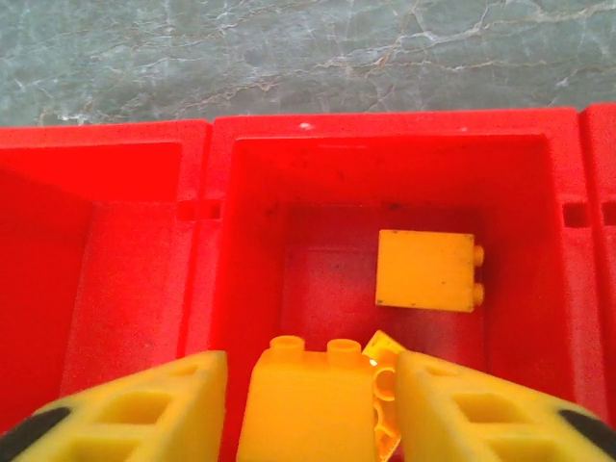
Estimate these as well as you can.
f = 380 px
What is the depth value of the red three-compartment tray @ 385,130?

12.2 centimetres

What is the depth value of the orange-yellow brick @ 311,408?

9.0 centimetres

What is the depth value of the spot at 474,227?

18.1 centimetres

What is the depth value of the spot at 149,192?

19.6 centimetres

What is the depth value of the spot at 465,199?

16.6 centimetres

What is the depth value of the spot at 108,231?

21.9 centimetres

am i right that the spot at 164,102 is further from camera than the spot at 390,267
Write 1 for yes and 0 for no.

1

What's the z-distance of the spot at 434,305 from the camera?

15.0 centimetres

